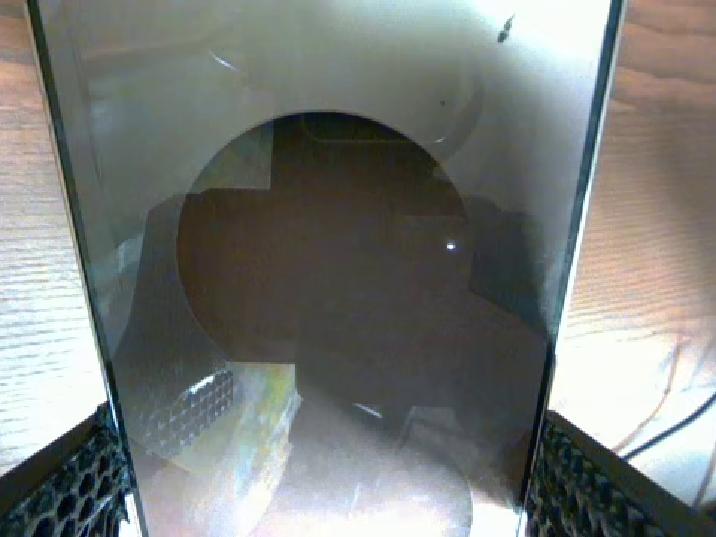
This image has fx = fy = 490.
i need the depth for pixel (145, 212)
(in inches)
The camera is 2.7 in from pixel (145, 212).
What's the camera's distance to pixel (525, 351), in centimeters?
Close to 8.2 cm.
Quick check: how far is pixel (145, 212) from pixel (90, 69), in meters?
Approximately 0.020 m.
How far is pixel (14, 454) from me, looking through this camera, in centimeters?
Its depth is about 19.6 cm.
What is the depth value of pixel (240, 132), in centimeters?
Estimated at 6.5 cm.
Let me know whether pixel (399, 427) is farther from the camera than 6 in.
No
